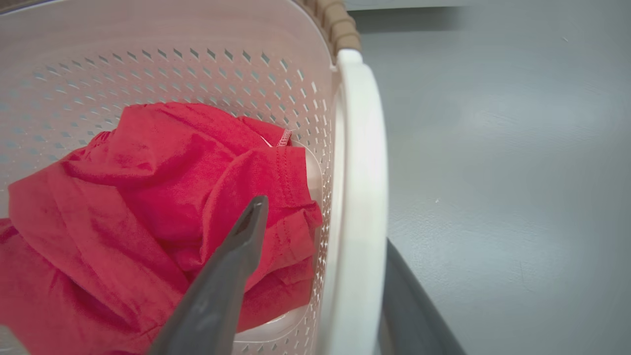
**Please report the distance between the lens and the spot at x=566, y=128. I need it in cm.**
About 20.5cm

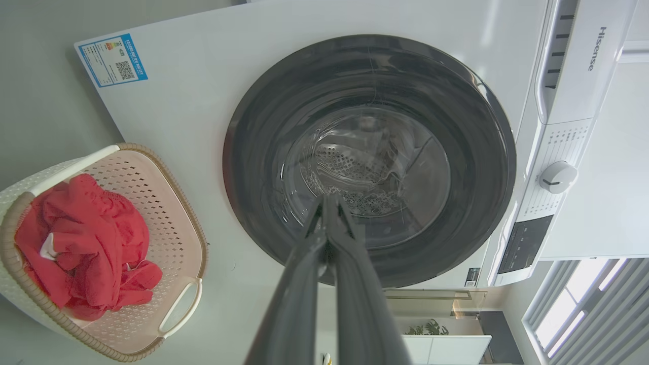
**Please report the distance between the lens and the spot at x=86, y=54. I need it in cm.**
About 38.7cm

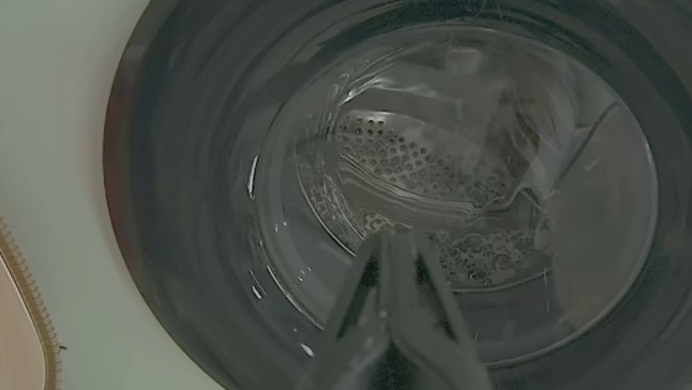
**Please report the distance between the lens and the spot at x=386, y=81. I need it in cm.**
About 43.1cm

